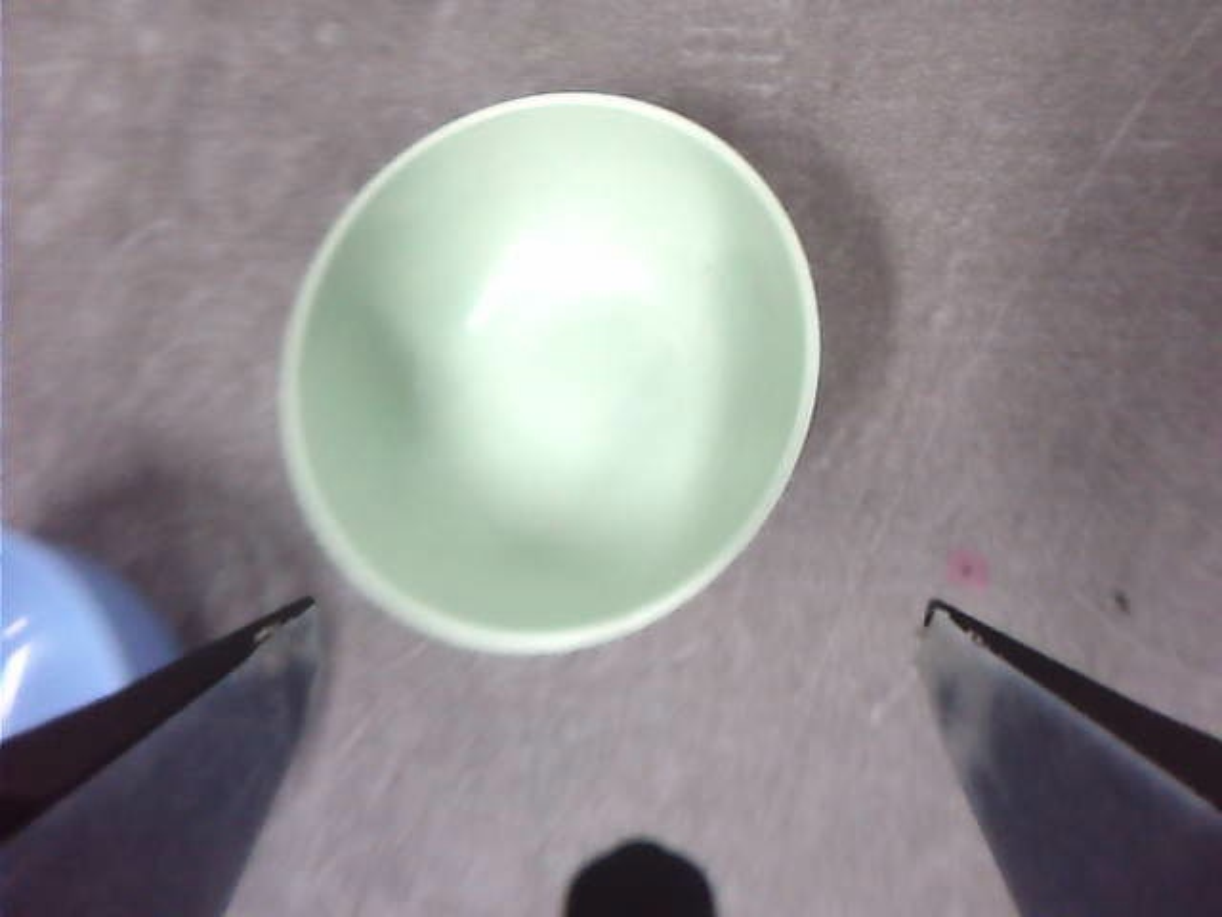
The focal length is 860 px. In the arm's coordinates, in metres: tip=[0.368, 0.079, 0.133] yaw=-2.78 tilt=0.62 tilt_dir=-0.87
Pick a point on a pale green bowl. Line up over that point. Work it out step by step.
Pale green bowl: pixel (554, 348)
Going straight down, the gripper lands at: (714, 631)
Gap right in the image ≈ -0.048 m
Gap up in the image ≈ 0.085 m
Image right, in the arm's axes = (cos(yaw), sin(yaw)) = (cos(-2.78), sin(-2.78)) = (-0.935, -0.354)
Image up, in the arm's axes = (-sin(yaw), cos(yaw)) = (0.354, -0.935)
Move = gap right × image right + gap up × image up = -0.048 × (-0.935, -0.354) + 0.085 × (0.354, -0.935) = (0.075, -0.062) m
Target = tip + move = (0.368, 0.079) + (0.075, -0.062) = (0.443, 0.017) m
Distance to move = √(0.075² + (-0.062)²) = 0.097 m
Lined up before the move (within 0.02 m)? 0.097 ≥ 0.02, so no
